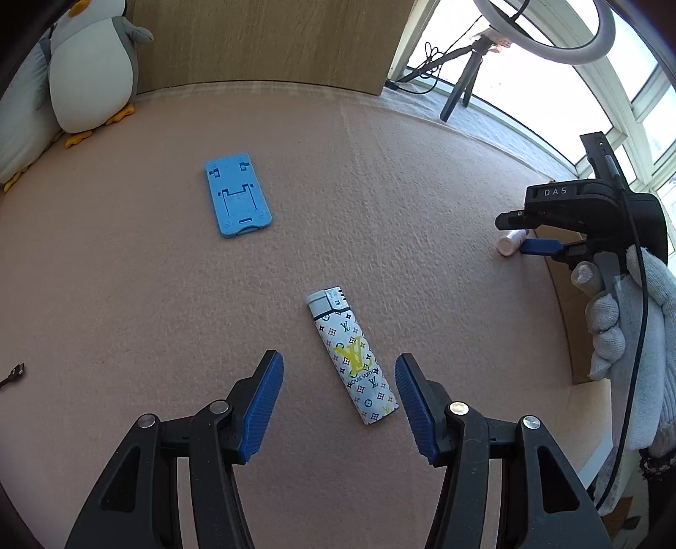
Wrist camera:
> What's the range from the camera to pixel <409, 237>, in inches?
Around 8.0 inches.
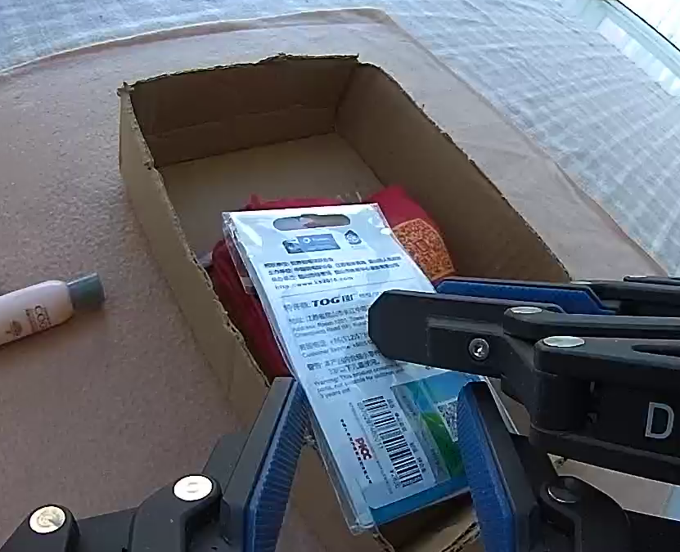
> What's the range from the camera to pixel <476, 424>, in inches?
Around 4.0 inches.
